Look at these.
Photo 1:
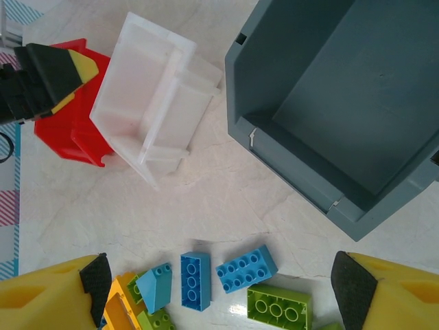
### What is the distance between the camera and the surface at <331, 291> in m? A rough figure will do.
Looks like 0.26 meters.

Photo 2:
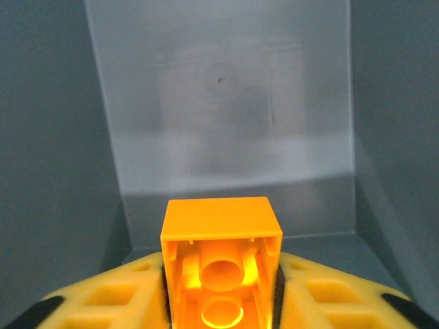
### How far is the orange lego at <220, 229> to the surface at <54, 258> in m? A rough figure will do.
approx 0.07 meters

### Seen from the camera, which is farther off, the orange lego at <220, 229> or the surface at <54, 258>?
I'd go with the surface at <54, 258>.

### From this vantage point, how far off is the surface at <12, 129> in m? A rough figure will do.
Approximately 0.09 meters.

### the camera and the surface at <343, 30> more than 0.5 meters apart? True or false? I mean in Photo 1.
False.

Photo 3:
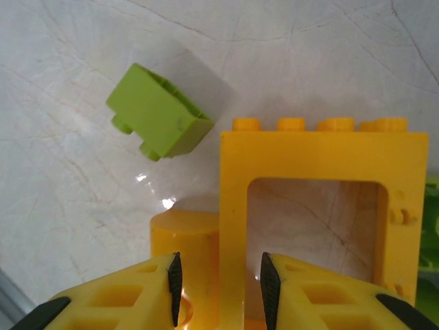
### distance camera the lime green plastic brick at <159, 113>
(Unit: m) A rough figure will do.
The depth is 0.10 meters.

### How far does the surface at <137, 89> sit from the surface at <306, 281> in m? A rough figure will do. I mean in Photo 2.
roughly 0.12 meters

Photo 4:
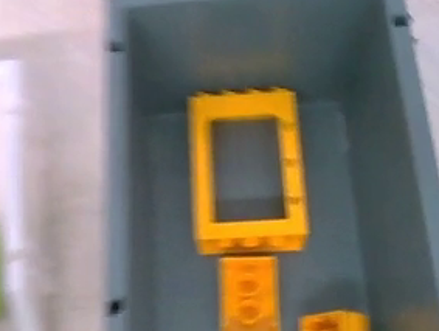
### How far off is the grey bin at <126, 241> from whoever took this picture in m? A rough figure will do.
The grey bin at <126, 241> sits about 0.28 meters away.

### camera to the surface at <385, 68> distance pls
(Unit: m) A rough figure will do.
That's 0.33 meters.

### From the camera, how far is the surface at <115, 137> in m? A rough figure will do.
That's 0.30 meters.

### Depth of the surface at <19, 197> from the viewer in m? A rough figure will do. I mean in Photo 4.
Around 0.32 meters.

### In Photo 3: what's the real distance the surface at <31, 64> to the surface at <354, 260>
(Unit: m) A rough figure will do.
About 0.19 meters apart.

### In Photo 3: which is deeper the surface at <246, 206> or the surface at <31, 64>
Looks like the surface at <31, 64>.

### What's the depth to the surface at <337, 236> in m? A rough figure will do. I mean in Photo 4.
About 0.39 meters.

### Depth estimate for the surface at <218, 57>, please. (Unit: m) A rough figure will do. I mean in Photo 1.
The depth is 0.34 meters.

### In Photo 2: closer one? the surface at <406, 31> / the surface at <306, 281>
Looks like the surface at <306, 281>.

